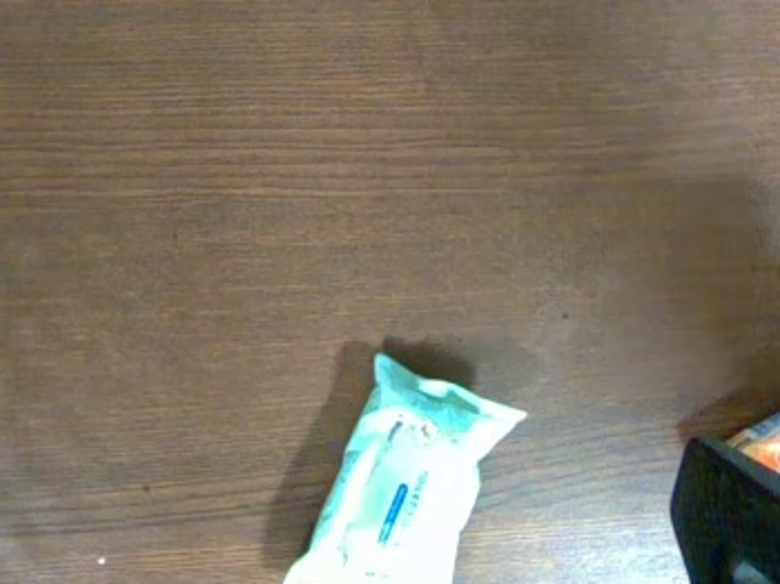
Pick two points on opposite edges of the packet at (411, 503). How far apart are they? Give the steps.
True size ≈ 6.5 cm
Opposite edges: (339, 474), (463, 525)
Size in the image = √((463 − 339)² + (525 − 474)²) = 134 px
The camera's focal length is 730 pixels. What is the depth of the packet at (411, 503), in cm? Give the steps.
Depth = focal length × true size ÷ size in the image = 730 × 6.5 ÷ 134 = 35.4 cm
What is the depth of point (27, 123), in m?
0.36
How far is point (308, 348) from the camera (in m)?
0.37
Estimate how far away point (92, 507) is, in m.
0.36
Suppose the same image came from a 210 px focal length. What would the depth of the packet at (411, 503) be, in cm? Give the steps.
Depth = focal length × true size ÷ size in the image = 210 × 6.5 ÷ 134 = 10.2 cm
